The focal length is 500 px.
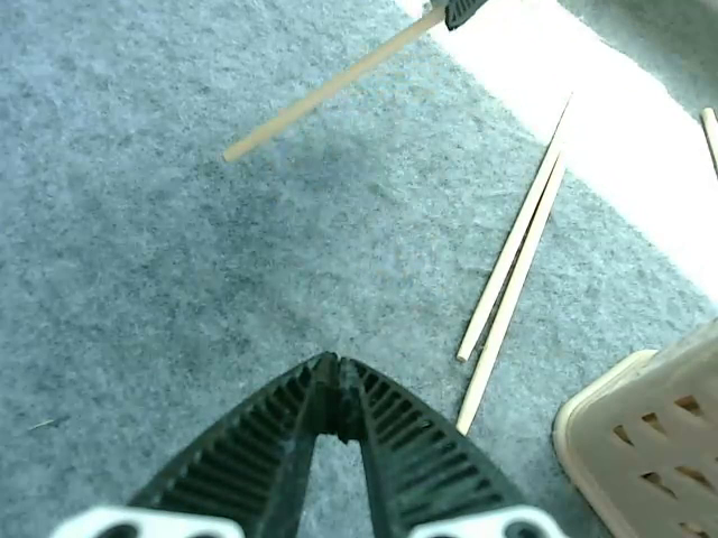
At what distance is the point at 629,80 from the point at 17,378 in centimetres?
34.2

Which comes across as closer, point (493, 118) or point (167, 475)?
point (167, 475)

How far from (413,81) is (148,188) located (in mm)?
147

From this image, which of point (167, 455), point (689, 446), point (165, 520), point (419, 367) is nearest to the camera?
point (165, 520)

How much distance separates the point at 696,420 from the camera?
127mm

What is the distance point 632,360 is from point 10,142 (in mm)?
268

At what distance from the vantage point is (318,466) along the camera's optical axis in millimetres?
165

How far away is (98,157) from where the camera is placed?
0.211 meters

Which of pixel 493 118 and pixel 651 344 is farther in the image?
pixel 493 118

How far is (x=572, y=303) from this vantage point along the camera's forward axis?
0.217m

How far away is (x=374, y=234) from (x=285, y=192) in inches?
1.68

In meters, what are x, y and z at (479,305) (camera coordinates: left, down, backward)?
(-0.044, 0.015, -0.206)

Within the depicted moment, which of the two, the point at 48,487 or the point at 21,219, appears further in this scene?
the point at 21,219

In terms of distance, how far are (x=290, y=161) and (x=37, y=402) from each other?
132 millimetres

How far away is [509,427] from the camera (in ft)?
0.604

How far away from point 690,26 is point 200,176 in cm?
35.8

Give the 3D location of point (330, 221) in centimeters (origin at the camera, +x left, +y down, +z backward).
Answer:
(1.8, -2.1, -21.5)

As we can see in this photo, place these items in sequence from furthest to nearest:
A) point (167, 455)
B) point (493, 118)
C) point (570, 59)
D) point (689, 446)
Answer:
point (570, 59)
point (493, 118)
point (167, 455)
point (689, 446)

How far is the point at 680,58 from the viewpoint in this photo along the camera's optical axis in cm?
33.3

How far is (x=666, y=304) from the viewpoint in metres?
0.226

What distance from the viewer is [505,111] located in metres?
0.273

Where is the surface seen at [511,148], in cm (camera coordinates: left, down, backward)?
(-7.1, -6.2, -25.9)

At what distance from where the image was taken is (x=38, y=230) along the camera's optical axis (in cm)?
19.0
